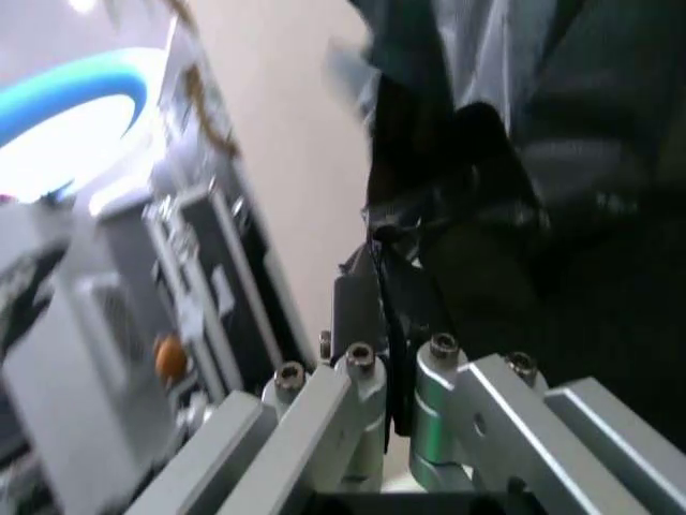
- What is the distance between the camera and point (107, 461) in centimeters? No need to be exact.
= 183
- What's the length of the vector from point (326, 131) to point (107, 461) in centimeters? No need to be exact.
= 202
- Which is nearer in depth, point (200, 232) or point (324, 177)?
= point (324, 177)
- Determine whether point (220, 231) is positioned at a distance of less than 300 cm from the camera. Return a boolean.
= True
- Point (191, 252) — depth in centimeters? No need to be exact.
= 115
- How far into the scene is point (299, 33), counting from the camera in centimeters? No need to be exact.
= 51
